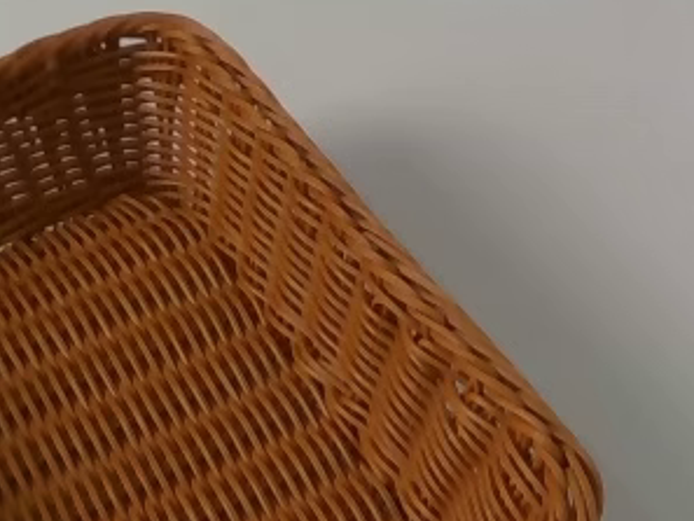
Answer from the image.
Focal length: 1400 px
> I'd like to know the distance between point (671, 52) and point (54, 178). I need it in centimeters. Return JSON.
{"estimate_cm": 26.7}
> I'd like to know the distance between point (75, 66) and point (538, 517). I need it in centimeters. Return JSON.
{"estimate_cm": 26.9}
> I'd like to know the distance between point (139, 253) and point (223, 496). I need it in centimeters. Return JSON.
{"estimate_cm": 12.1}
